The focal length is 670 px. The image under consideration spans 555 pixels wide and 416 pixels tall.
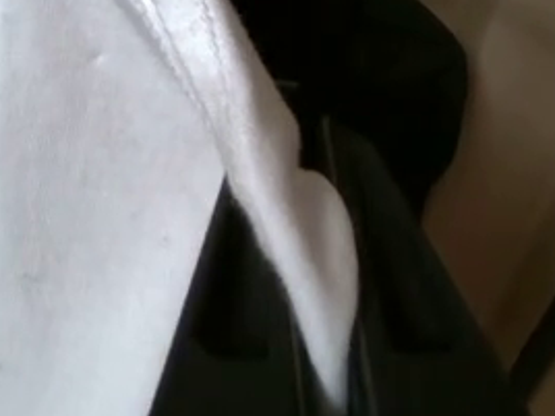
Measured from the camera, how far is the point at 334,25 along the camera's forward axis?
0.576 meters

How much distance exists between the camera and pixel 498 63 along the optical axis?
0.717 metres

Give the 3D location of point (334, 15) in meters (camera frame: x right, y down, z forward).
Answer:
(0.050, -0.167, 0.571)

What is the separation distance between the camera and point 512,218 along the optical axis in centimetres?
78.3

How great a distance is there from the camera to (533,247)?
0.774 metres

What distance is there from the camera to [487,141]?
2.528ft

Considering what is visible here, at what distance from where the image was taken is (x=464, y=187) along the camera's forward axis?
0.820 m

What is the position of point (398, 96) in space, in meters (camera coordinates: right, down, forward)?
(0.112, -0.103, 0.613)

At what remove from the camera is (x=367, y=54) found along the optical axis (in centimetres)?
59.9

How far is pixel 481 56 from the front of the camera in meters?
0.728

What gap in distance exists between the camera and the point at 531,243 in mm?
776

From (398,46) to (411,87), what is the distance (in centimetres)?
3.9

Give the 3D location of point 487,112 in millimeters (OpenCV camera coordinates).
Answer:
(237, -107, 752)
